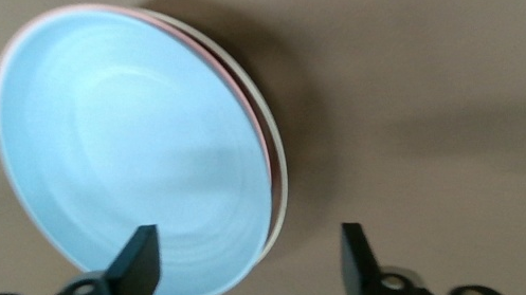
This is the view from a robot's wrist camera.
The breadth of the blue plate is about 18.8 cm.
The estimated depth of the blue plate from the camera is 26.9 cm.
